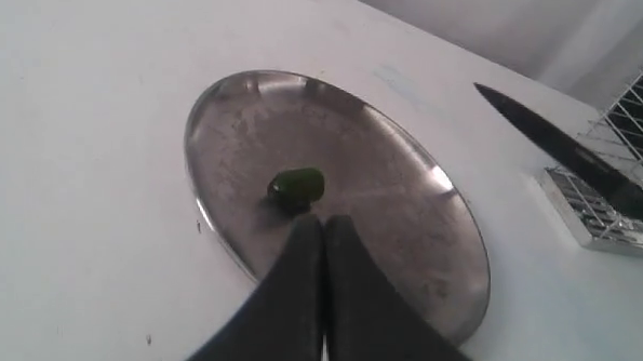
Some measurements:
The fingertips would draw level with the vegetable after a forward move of 21 centimeters.
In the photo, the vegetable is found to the left of the gripper.
